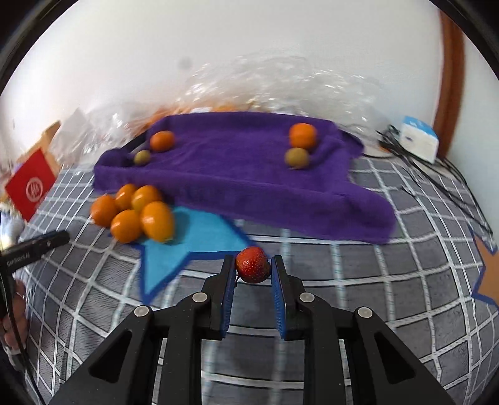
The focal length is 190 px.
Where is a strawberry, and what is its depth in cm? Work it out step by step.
Location: (252, 265)
Opposite edges: (246, 248), (258, 283)
Size in pixels = √((258 - 246)² + (283 - 248)²) = 37 px
Actual size ≈ 2.2 cm
Depth = focal length × actual size / size in pixels = 190 × 2.2 / 37 = 11.3 cm
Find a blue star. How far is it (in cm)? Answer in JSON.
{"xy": [190, 246], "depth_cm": 15.9}
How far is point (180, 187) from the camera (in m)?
0.177
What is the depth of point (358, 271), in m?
0.130
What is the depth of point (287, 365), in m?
0.087
